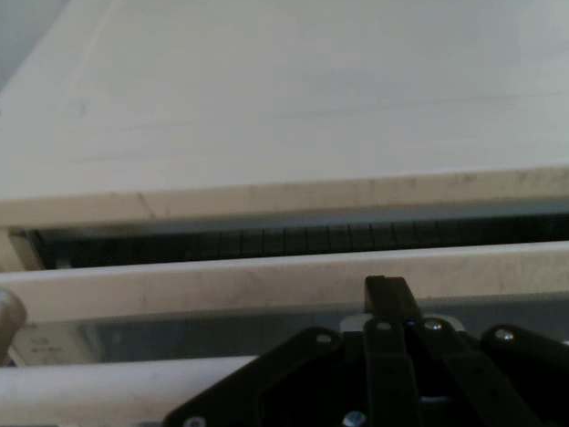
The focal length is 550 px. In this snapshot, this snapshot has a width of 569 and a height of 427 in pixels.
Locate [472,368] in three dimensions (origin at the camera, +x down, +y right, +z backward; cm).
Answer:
(3.1, 3.8, -11.2)

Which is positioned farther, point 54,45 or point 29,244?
point 54,45

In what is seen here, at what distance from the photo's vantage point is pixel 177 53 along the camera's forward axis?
1.031 feet

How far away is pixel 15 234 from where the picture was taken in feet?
0.763

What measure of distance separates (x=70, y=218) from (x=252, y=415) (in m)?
0.152

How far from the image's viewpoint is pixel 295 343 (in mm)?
132

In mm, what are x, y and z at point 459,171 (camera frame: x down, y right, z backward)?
(-16, 69, -218)

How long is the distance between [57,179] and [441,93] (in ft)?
0.578

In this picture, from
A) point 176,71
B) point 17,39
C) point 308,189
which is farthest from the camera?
point 17,39

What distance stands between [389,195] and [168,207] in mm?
91

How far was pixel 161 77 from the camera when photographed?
0.293m

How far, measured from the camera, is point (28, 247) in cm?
24.0

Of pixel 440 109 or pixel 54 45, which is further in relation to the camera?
pixel 54 45

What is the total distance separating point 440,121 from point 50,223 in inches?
6.78

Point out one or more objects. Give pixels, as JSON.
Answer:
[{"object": "handle bar", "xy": [105, 391]}]

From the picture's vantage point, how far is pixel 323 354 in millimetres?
126

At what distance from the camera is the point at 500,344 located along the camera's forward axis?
0.433 feet

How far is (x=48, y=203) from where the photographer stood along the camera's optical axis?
0.736 ft
